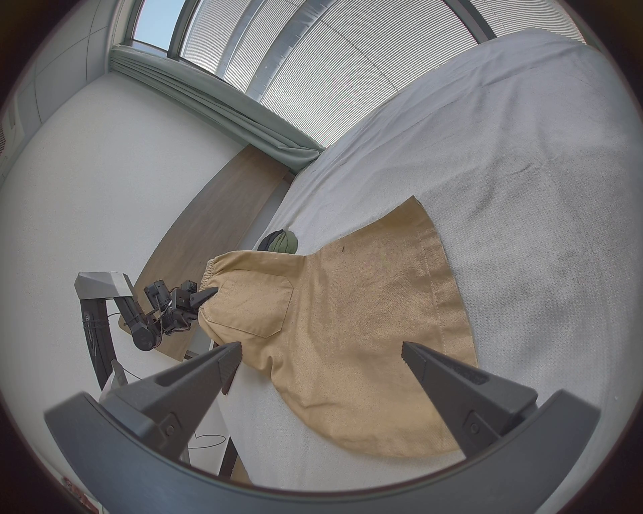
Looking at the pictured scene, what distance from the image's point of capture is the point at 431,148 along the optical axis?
0.767 ft

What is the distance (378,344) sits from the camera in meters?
0.156

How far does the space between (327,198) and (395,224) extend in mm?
313

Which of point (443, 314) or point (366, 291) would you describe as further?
point (366, 291)

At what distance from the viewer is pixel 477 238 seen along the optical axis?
124 mm

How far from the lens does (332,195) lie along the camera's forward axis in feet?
1.536

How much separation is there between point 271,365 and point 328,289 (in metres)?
0.155

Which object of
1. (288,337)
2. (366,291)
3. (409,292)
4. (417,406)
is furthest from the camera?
(288,337)

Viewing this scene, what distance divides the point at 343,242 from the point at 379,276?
0.330 feet

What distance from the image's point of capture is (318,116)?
3.219 ft

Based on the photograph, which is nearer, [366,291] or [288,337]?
[366,291]

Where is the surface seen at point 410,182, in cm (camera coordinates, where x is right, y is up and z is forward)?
(13.9, 11.7, 23.8)

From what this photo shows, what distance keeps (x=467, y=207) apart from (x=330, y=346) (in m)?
0.225

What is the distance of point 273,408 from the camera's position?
0.208 m

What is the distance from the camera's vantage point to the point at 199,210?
34.67 inches

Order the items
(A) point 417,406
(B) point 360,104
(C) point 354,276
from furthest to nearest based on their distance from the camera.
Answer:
(B) point 360,104
(C) point 354,276
(A) point 417,406

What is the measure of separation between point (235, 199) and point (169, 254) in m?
0.525

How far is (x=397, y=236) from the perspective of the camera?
20.7 centimetres

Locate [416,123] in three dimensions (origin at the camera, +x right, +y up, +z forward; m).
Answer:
(0.227, 0.320, 0.317)

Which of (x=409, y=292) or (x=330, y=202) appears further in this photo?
(x=330, y=202)

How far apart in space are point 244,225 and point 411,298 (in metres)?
1.072

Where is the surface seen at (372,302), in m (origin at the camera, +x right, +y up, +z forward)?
(0.059, -0.051, 0.191)

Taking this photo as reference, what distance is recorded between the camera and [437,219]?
0.172m
